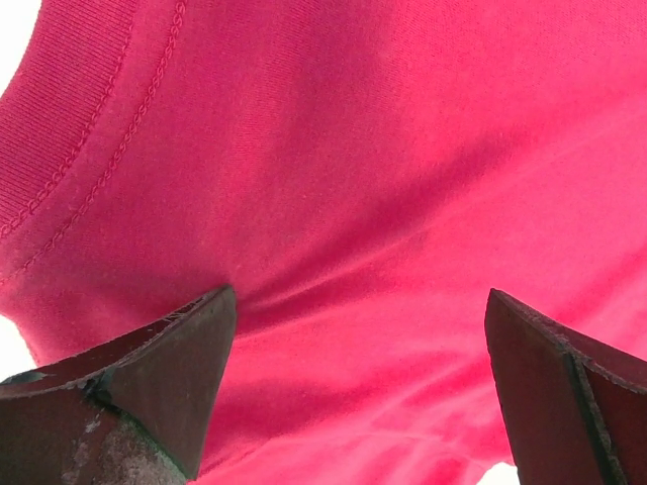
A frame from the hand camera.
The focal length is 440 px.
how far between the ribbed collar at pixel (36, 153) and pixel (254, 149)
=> About 5.5 cm
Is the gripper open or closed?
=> Open
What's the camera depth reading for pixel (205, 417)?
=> About 12.5 cm
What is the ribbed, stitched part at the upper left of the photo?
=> It appears to be the collar of a garment.
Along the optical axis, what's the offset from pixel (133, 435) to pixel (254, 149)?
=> About 4.5 cm
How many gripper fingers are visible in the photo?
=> Two fingers
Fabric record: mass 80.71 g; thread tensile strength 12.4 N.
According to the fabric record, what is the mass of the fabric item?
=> The recorded mass of the fabric item is 80.71 g.
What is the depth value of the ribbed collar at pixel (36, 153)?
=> About 11.8 cm
